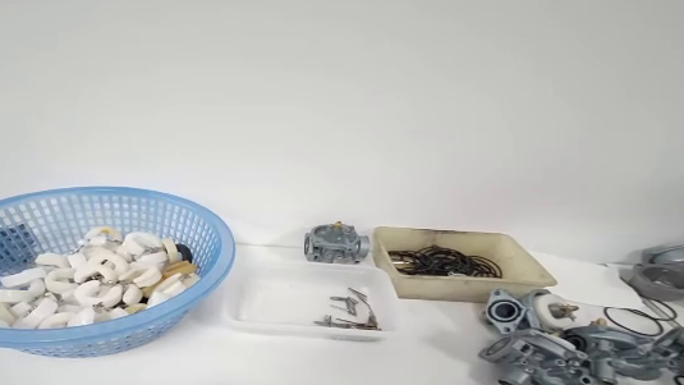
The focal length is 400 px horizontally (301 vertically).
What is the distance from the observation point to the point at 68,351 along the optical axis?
0.252 meters

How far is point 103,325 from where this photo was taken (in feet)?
0.756

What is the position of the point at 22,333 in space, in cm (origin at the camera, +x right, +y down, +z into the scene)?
(-21.2, 12.0, 20.7)

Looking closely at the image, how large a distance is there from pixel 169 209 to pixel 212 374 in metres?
0.244

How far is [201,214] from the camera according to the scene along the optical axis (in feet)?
1.312

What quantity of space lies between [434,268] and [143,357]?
1.222 feet

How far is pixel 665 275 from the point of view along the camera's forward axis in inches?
23.32

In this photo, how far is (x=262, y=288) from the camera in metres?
0.426

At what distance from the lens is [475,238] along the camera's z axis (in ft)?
1.848

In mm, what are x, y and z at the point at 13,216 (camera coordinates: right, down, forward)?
(-348, 25, 362)

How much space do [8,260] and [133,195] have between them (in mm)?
169

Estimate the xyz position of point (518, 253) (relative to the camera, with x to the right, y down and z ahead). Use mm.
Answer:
(210, 103, 546)

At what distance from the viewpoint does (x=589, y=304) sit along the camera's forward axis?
0.543m

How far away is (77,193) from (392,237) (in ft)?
1.275

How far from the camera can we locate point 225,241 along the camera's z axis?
359 millimetres

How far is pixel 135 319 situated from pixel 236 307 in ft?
0.498

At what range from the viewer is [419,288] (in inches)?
17.26

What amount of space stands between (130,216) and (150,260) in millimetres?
88
